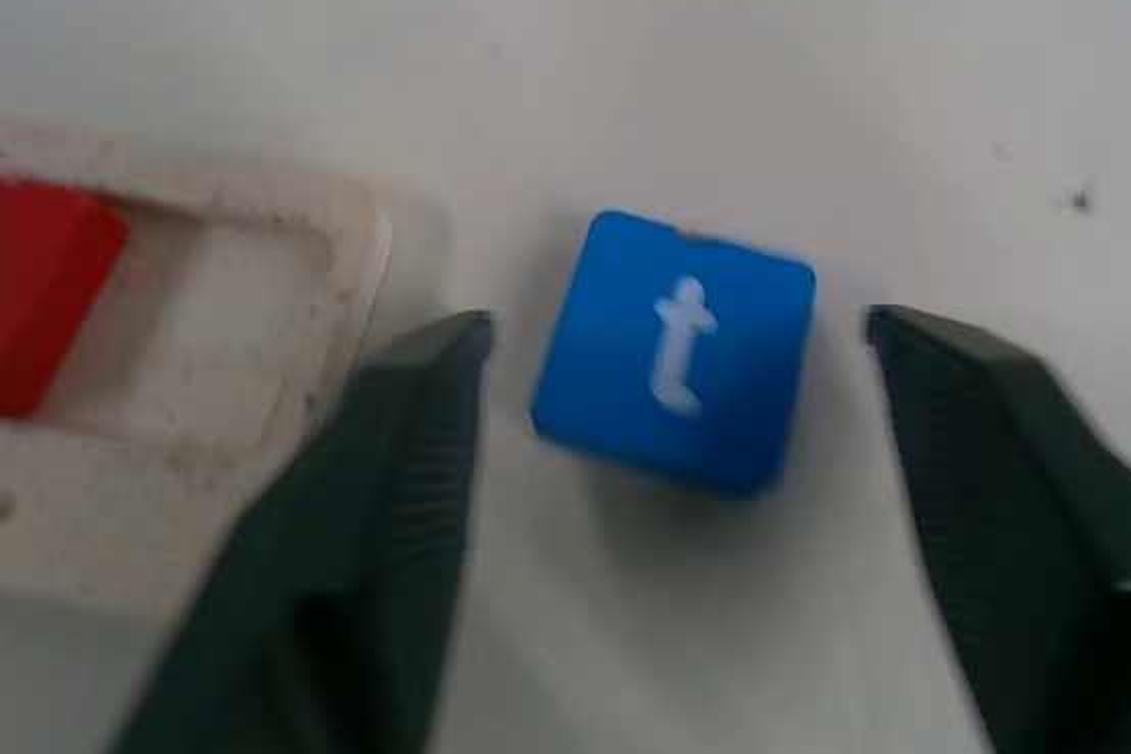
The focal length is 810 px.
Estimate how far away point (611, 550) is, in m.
0.103
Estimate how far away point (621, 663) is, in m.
0.097
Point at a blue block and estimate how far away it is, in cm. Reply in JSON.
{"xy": [678, 354], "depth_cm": 10.0}
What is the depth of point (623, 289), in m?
0.103
